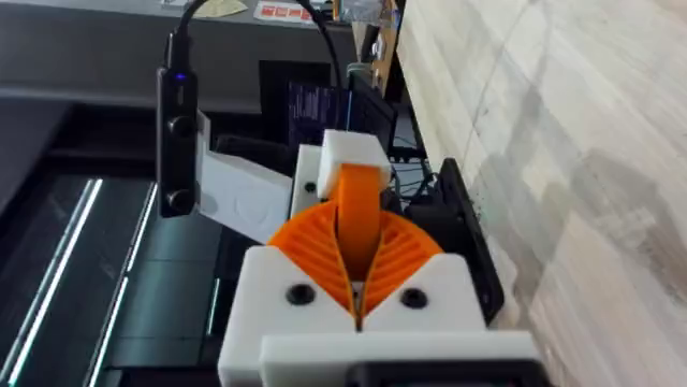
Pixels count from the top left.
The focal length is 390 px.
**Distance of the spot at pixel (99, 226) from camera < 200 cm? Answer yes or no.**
no

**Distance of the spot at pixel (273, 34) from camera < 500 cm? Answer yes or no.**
yes

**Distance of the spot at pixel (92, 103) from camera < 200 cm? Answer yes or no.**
no

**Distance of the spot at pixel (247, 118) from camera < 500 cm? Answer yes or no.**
yes

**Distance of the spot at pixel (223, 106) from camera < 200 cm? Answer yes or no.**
no

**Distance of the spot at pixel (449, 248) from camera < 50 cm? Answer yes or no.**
yes

